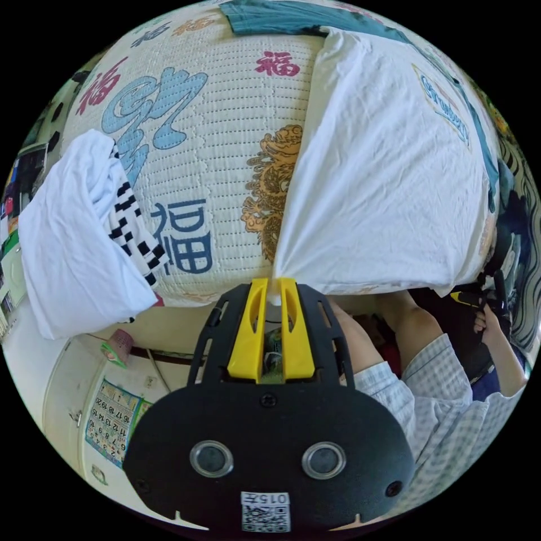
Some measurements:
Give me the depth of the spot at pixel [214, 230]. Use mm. approximately 167 mm
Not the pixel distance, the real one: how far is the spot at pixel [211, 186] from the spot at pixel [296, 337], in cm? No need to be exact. approximately 17 cm
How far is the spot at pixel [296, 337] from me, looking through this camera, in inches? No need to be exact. approximately 3 in
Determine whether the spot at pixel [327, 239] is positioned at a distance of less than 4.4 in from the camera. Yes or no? no
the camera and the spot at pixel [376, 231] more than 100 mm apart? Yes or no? yes
